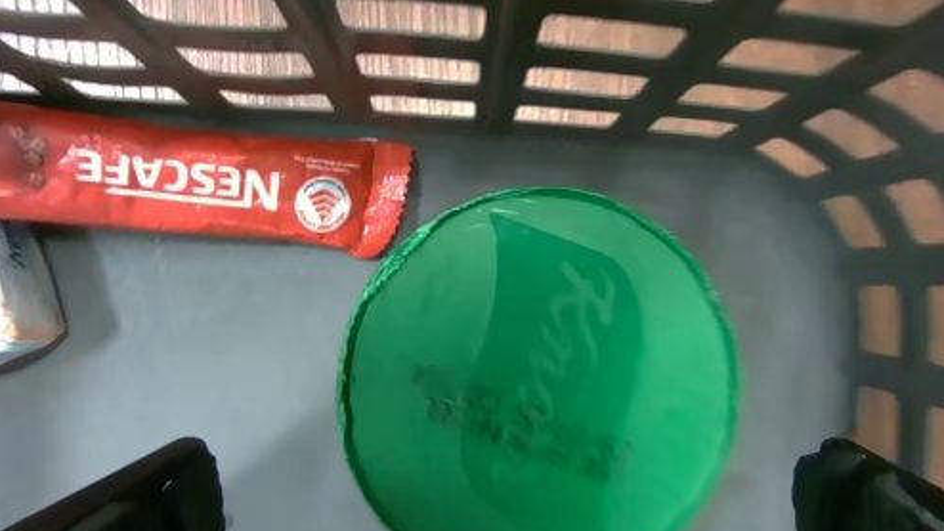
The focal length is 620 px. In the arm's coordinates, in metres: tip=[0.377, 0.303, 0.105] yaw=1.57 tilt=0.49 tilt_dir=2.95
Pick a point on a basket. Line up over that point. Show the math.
Basket: at (536, 4)
Going straight down, the gripper lands at: (509, 465)
Offset right in the picture ≈ 0.004 m
Offset up in the picture ≈ 0.076 m
Picture right, in the arm's axes = (cos(yaw), sin(yaw)) = (cos(1.57), sin(1.57)) = (0.001, 1.000)
Picture up, in the arm's axes = (-sin(yaw), cos(yaw)) = (-1.000, 0.001)
Move = offset right * picture right + offset up * picture up = 0.004 * (0.001, 1.000) + 0.076 * (-1.000, 0.001) = (-0.076, 0.004) m
Target = tip + move = (0.377, 0.303) + (-0.076, 0.004) = (0.301, 0.307) m
Distance to move = sqrt((-0.076)^2 + 0.004^2) = 0.076 m
Lined up to begin with (within 0.02 m)? 0.076 >= 0.02, so no
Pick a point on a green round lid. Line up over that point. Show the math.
Green round lid: at (539, 384)
Going straight down, the gripper lands at: (509, 465)
Offset right in the picture ≈ 0.004 m
Offset up in the picture ≈ 0.013 m
Picture right, in the arm's axes = (cos(yaw), sin(yaw)) = (cos(1.57), sin(1.57)) = (0.001, 1.000)
Picture up, in the arm's axes = (-sin(yaw), cos(yaw)) = (-1.000, 0.001)
Move = offset right * picture right + offset up * picture up = 0.004 * (0.001, 1.000) + 0.013 * (-1.000, 0.001) = (-0.013, 0.004) m
Target = tip + move = (0.377, 0.303) + (-0.013, 0.004) = (0.364, 0.307) m
Distance to move = sqrt((-0.013)^2 + 0.004^2) = 0.014 m
Lined up to begin with (within 0.02 m)? 0.014 < 0.02, so yes
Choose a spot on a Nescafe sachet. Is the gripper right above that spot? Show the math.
Nescafe sachet: at (153, 176)
Going straight down, the gripper lands at: (509, 465)
Offset right in the picture ≈ -0.084 m
Offset up in the picture ≈ 0.054 m
Picture right, in the arm's axes = (cos(yaw), sin(yaw)) = (cos(1.57), sin(1.57)) = (0.001, 1.000)
Picture up, in the arm's axes = (-sin(yaw), cos(yaw)) = (-1.000, 0.001)
Move = offset right * picture right + offset up * picture up = -0.084 * (0.001, 1.000) + 0.054 * (-1.000, 0.001) = (-0.054, -0.084) m
Target = tip + move = (0.377, 0.303) + (-0.054, -0.084) = (0.323, 0.219) m
Distance to move = sqrt((-0.054)^2 + (-0.084)^2) = 0.100 m
Lined up (within 0.02 m)? 0.100 >= 0.02, so no
